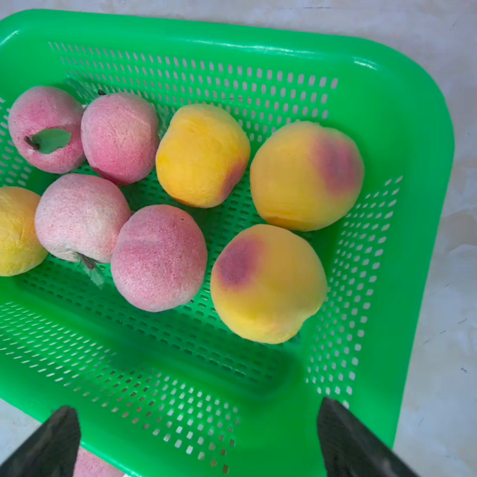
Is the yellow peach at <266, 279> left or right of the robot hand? I'm going with right.
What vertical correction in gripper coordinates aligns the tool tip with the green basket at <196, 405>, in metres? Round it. The gripper should go 0.10 metres down.
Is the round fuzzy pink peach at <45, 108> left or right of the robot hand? I'm going with left.
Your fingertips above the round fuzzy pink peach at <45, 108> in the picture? Nope.
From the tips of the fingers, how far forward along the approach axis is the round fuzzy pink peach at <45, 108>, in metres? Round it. 0.23 metres.
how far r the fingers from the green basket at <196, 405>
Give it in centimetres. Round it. Looks like 13 centimetres.
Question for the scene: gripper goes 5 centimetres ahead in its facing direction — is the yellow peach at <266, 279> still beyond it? yep
